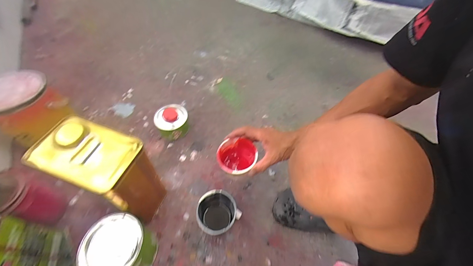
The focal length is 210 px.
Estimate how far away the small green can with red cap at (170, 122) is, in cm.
67.5
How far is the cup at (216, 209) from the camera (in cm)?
51.1
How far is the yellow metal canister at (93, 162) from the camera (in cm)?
46.4
